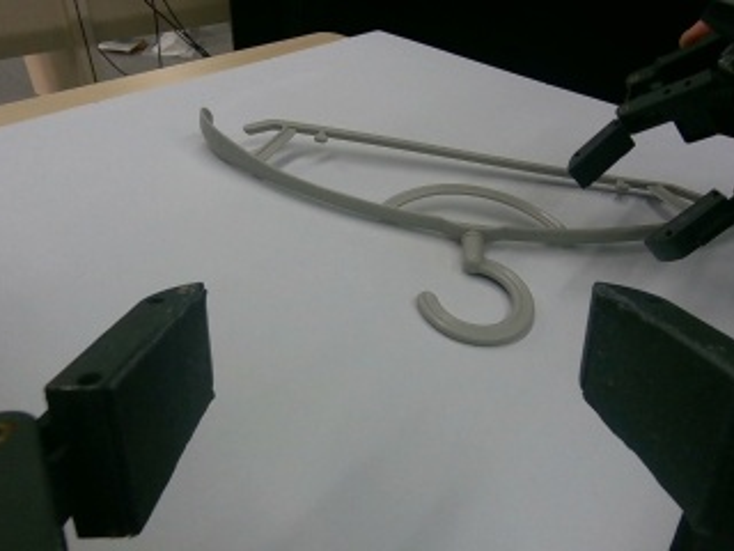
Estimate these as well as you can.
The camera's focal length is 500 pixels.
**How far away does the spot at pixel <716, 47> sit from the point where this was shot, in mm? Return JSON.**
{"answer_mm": 280}

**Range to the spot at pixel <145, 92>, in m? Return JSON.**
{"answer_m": 0.455}

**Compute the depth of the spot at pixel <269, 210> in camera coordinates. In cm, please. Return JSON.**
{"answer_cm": 33.1}

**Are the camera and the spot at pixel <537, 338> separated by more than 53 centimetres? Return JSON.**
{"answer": false}

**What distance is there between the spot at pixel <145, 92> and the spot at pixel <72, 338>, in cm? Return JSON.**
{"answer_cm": 30.4}

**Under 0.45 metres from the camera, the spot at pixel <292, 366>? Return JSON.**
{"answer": true}

